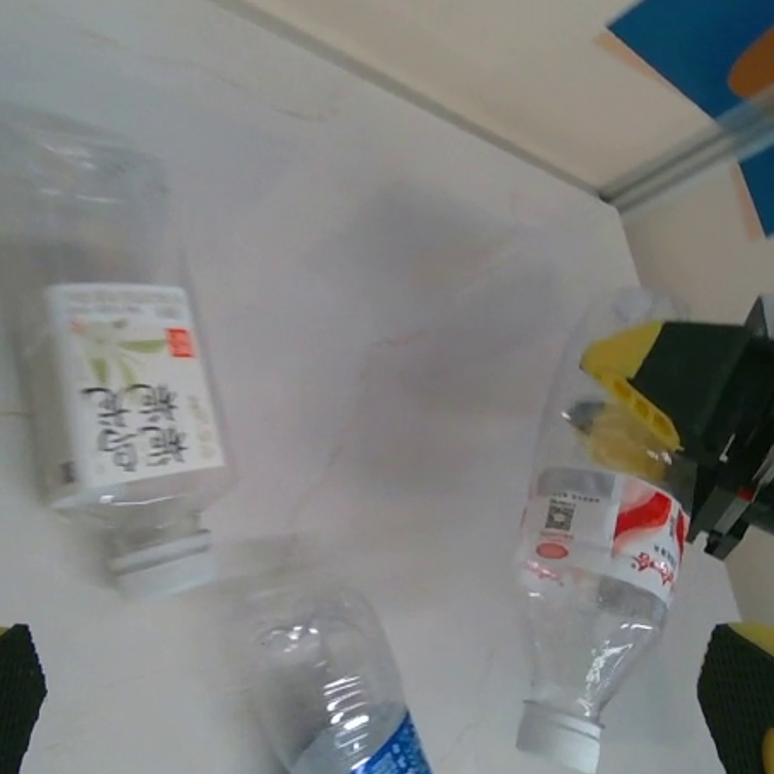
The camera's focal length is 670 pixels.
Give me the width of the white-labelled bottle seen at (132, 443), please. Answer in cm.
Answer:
7.5 cm
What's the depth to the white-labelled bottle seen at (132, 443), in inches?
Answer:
10.1 in
